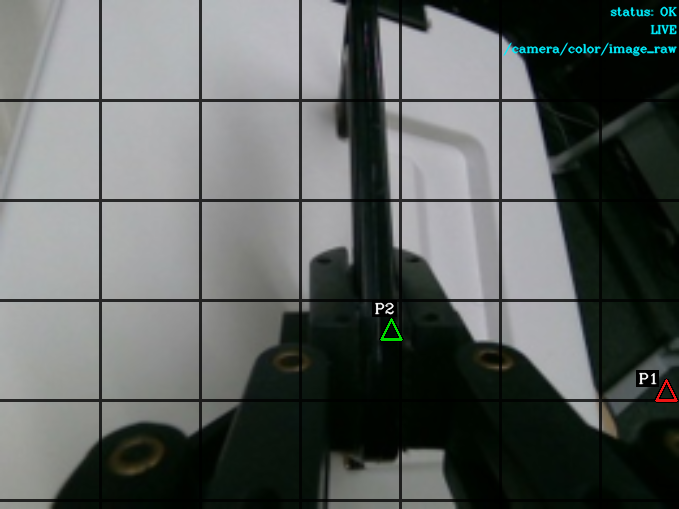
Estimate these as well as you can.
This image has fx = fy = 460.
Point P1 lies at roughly 5.1 feet from the camera.
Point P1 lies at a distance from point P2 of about 6.2 feet.
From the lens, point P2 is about 0.3 feet away.
